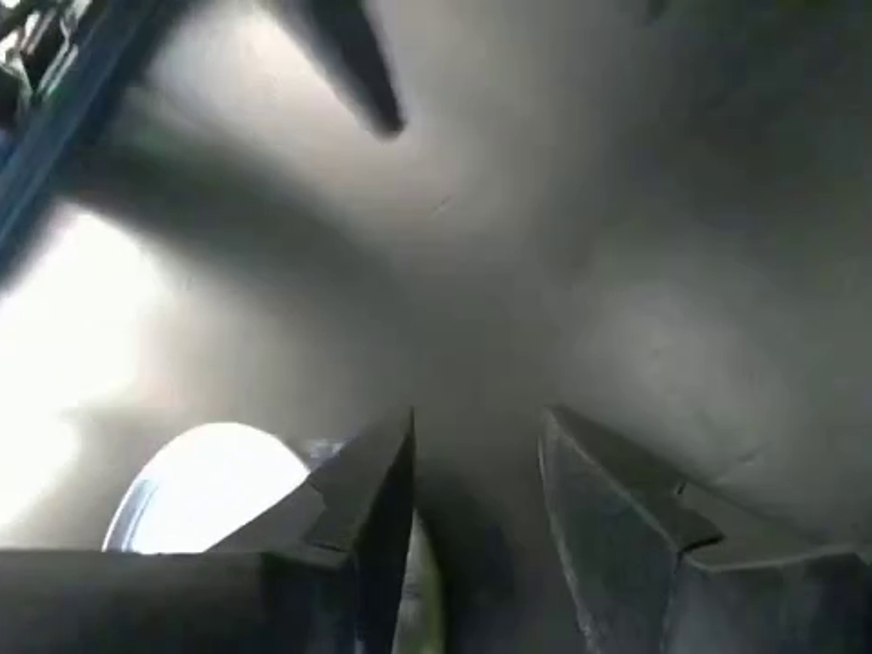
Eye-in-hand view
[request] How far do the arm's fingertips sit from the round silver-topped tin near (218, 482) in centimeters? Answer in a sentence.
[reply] From the end effector fingertips to the round silver-topped tin near (218, 482) it is 8.7 centimeters.
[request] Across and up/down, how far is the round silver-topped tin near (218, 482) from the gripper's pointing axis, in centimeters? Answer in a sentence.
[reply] The alignment correction needed for the round silver-topped tin near (218, 482) in the gripper's frame is 6.8 centimeters to the left and 3.8 centimeters down.
